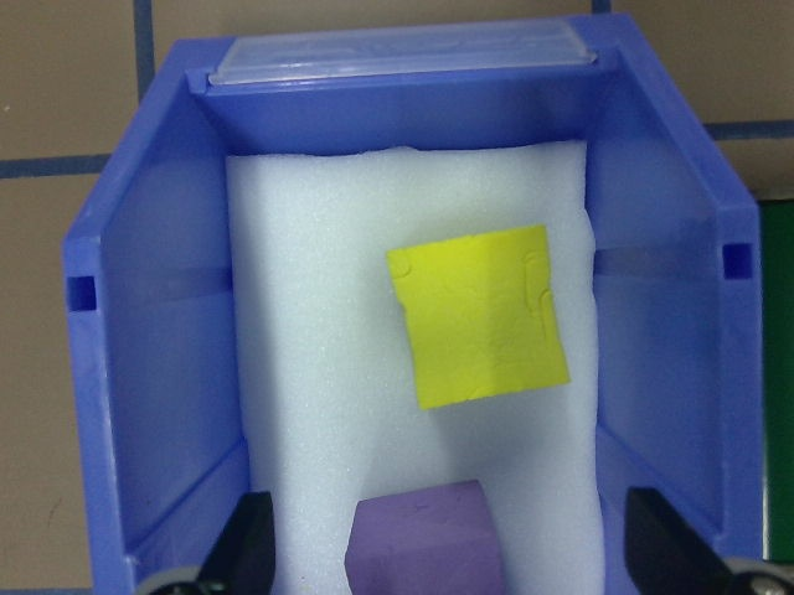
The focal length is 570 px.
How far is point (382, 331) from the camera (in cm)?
27.7
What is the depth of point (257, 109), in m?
0.248
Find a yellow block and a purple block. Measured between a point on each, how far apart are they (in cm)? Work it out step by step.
Yellow block: pixel (479, 316), depth: about 21.4 cm
Purple block: pixel (429, 538), depth: about 22.7 cm
Offset in the image plane: about 9.0 cm
Depth offset = 22.7 - 21.4 = 1.3 cm
Distance = sqrt(offset in the image plane^2 + depth offset^2) = sqrt(9.0^2 + 1.3^2) = 9.1 cm
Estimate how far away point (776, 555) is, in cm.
23.7
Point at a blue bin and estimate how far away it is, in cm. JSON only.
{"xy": [137, 372], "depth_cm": 18.9}
